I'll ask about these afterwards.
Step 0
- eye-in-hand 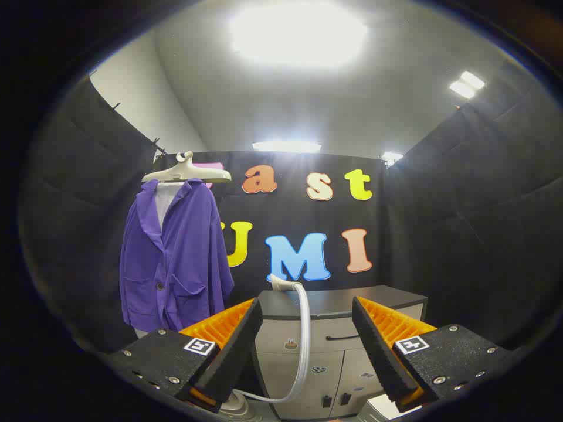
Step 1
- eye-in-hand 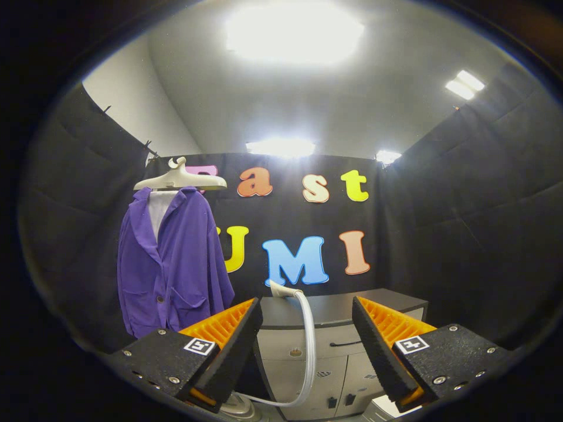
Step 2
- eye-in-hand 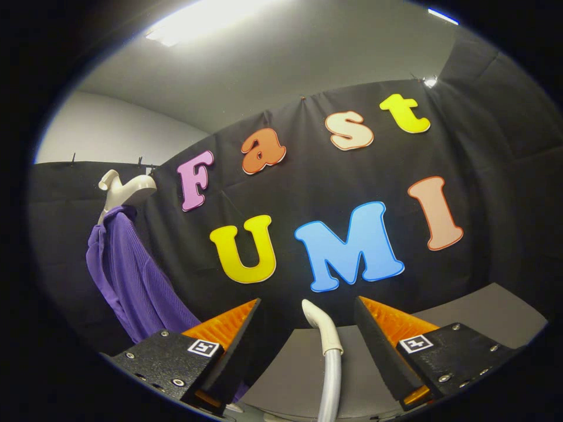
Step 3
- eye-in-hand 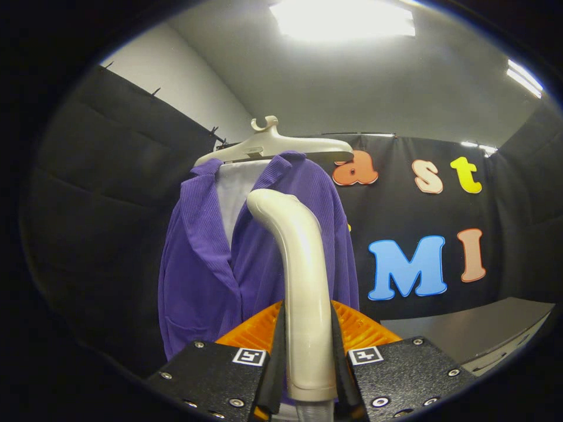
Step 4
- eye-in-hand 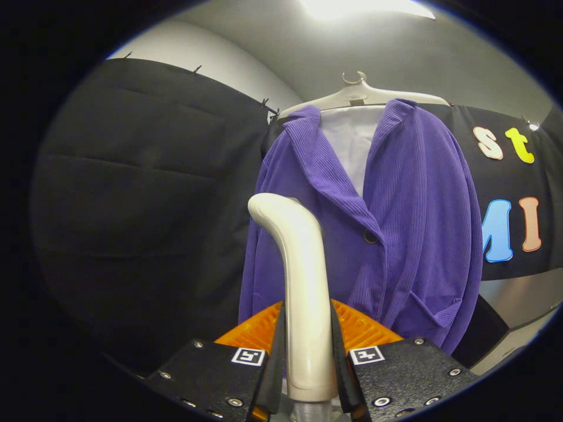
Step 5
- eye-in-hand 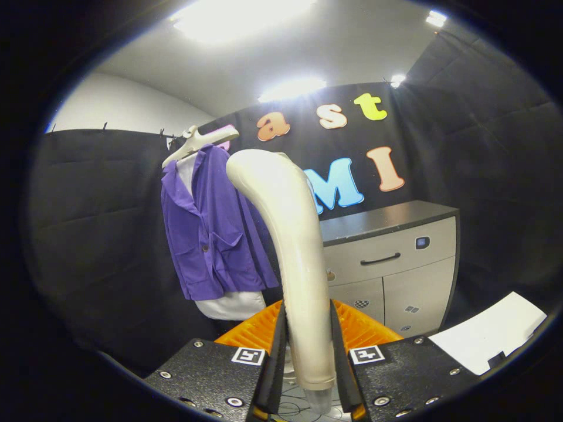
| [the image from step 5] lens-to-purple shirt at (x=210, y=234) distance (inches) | 22.8 |
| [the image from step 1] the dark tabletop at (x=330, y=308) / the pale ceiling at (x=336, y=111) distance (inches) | 110.8 |
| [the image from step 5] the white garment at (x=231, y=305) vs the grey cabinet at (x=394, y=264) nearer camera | grey cabinet |
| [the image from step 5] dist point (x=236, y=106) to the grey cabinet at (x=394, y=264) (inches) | 155.7 |
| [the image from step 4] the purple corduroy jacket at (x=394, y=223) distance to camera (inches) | 8.3 |
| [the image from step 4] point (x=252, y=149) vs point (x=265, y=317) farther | point (x=252, y=149) |
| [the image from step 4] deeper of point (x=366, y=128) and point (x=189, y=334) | point (x=189, y=334) |
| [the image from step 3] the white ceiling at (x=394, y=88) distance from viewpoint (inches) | 62.3 |
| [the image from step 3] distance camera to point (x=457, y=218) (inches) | 24.6 |
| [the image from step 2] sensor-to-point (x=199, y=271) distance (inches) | 33.9 |
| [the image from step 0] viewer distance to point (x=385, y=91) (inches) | 68.7 |
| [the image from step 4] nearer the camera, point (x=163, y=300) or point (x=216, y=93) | point (x=163, y=300) |
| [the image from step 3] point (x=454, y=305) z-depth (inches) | 18.2 |
